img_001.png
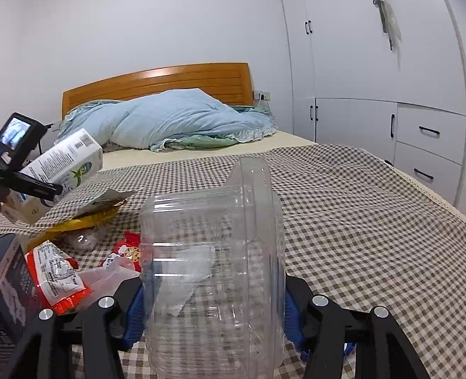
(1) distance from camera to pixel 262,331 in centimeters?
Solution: approximately 7.7 centimetres
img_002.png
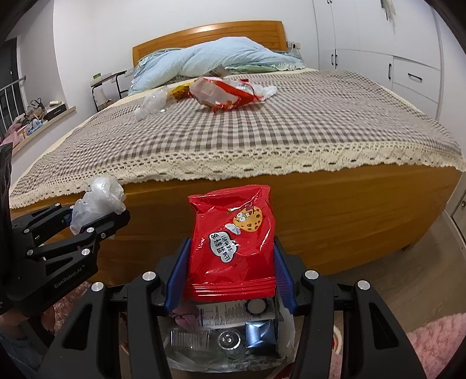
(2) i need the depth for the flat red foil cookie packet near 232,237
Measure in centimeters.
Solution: approximately 11.1 centimetres
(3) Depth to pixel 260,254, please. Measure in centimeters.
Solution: approximately 10.5 centimetres
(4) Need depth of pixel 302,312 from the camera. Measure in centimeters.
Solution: approximately 6.2 centimetres
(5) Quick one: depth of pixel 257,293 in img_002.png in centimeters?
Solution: approximately 9.6 centimetres
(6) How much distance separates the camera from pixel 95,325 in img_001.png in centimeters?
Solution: approximately 5.3 centimetres
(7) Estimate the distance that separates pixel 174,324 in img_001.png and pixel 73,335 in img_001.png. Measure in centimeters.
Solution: approximately 4.4 centimetres
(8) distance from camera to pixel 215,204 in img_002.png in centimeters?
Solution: approximately 12.7 centimetres
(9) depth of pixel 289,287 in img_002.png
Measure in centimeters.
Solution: approximately 7.3 centimetres
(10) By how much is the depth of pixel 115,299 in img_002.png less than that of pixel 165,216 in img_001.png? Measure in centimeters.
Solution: 3.7 centimetres
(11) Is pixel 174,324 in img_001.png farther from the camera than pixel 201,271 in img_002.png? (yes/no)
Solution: no
